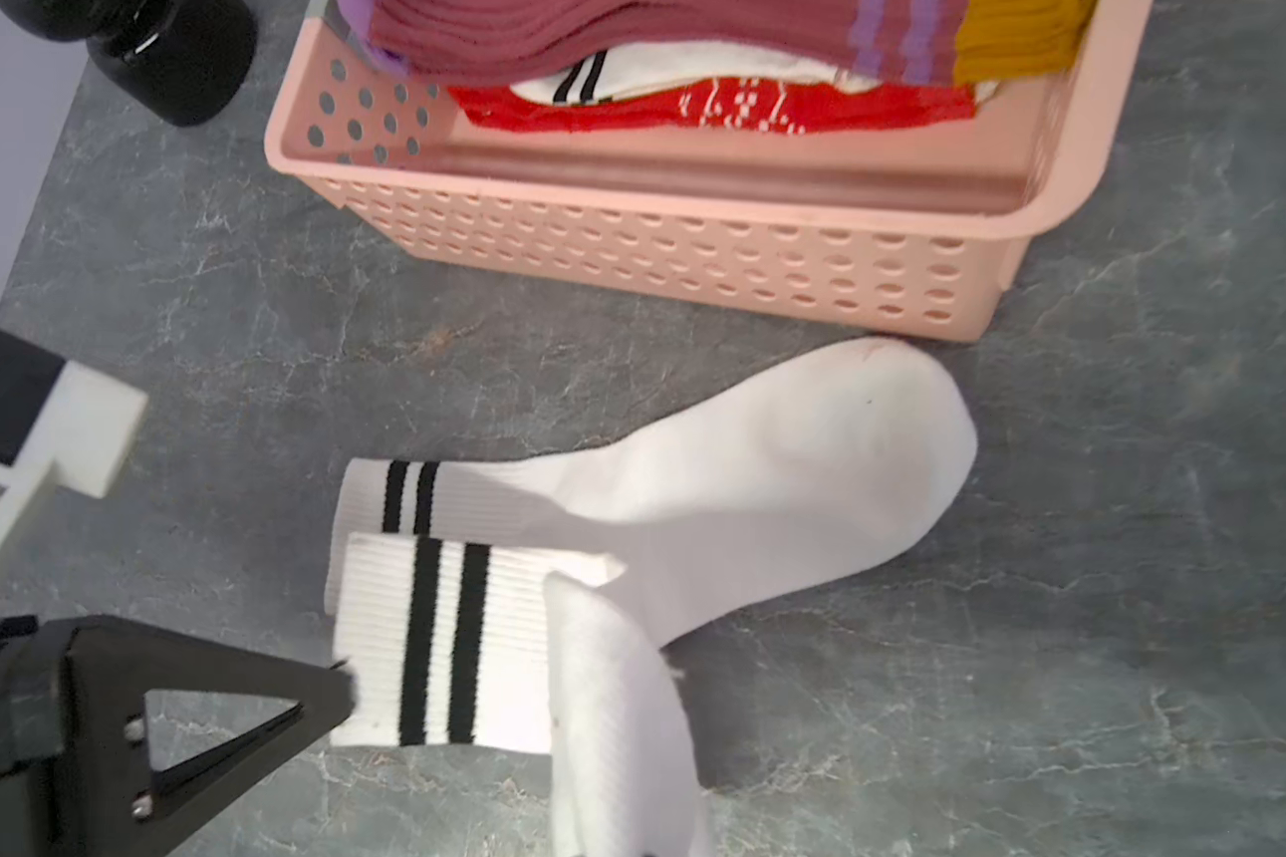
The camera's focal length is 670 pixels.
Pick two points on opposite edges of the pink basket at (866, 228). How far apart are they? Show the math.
Real size ≈ 27.1 cm
Edges: (292, 175), (1111, 137)
Apparent size = √((1111 − 292)² + (175 − 137)²) = 820 px
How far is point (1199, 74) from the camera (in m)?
0.23
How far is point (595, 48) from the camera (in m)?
0.29
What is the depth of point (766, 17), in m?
0.25
